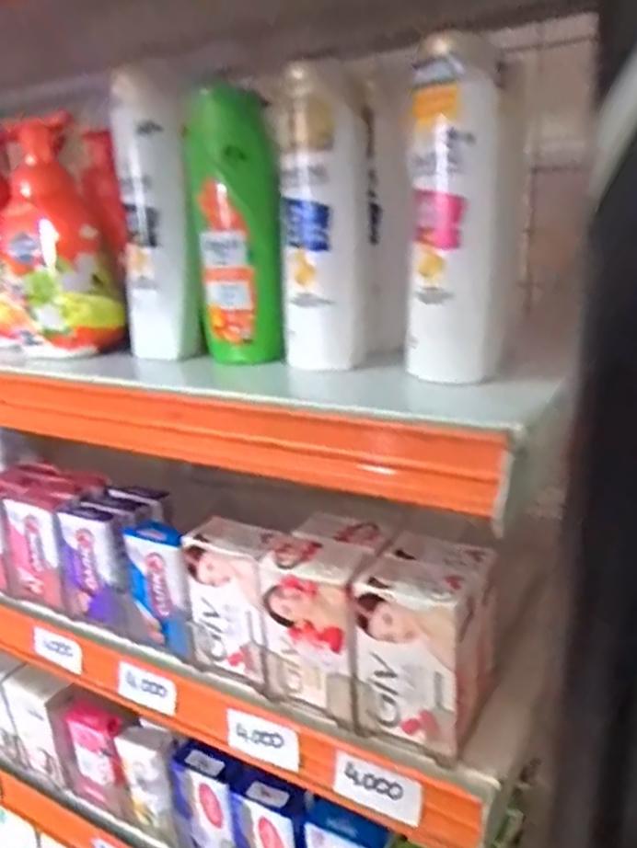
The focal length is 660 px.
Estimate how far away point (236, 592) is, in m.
0.411
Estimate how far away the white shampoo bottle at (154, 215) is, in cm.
44.1
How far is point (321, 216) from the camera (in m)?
0.373
